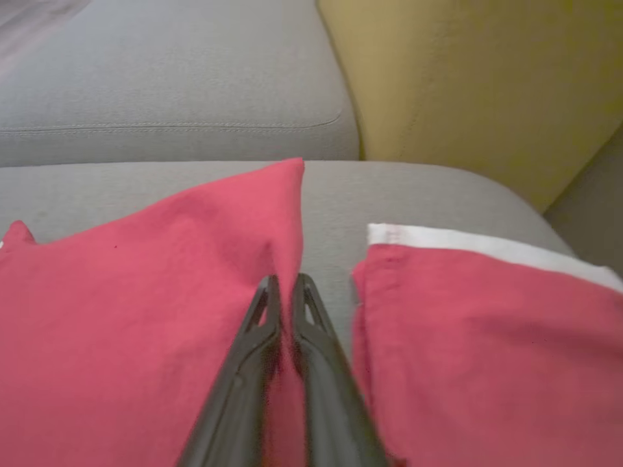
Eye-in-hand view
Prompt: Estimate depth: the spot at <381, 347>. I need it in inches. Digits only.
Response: 6.3

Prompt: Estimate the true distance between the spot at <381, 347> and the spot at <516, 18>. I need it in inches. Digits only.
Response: 13.0

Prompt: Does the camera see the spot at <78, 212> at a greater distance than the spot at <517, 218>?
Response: no

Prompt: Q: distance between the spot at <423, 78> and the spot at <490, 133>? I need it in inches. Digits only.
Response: 4.0

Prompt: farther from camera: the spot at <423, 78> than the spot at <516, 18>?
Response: yes

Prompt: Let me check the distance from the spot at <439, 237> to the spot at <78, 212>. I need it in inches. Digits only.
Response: 10.6

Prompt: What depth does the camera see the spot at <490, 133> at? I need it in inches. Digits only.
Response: 15.6

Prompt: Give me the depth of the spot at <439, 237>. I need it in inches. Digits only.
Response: 8.5

